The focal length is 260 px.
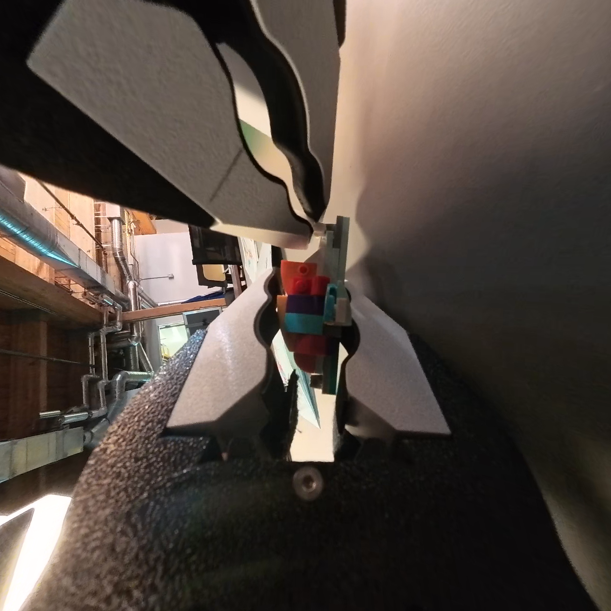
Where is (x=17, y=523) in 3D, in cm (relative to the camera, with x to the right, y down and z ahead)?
(-43.3, 32.7, 38.6)

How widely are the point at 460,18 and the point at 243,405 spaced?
11.7cm

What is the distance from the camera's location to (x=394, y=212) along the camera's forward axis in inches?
4.08

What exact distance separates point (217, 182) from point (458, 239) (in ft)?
0.23

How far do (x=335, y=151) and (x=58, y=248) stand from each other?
4253 mm

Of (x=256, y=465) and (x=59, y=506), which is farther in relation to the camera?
(x=59, y=506)

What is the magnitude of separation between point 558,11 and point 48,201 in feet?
18.29

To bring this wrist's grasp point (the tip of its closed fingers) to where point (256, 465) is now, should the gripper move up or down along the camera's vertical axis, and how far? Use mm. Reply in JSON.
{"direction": "down", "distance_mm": 48}

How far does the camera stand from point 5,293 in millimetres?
2856

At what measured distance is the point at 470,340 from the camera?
3.15 inches

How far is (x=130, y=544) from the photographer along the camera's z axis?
0.04 meters

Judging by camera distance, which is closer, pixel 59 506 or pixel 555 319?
pixel 555 319

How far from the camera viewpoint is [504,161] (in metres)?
0.06

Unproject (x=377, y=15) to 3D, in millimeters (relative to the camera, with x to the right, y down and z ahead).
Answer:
(27, -108, 95)

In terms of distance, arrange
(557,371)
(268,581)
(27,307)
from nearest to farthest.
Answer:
(268,581)
(557,371)
(27,307)

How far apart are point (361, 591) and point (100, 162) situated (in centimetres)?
8.2

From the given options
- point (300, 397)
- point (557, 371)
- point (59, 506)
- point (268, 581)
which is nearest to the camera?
point (268, 581)

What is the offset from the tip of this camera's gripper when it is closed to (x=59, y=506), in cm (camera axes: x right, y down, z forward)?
(-42.2, 36.0, 28.7)

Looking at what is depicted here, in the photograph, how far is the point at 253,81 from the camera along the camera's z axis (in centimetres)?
8.0

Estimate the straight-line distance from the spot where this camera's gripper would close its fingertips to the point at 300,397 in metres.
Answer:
0.18

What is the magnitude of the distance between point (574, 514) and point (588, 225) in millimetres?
67

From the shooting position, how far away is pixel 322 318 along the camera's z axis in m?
0.10

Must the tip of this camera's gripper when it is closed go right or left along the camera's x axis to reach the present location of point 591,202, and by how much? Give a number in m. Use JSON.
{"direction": "right", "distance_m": 0.056}

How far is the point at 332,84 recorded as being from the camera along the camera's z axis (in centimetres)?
7.8

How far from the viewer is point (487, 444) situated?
0.06m

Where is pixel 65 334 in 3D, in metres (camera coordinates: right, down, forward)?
(-3.837, 0.460, 4.097)

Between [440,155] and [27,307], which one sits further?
[27,307]
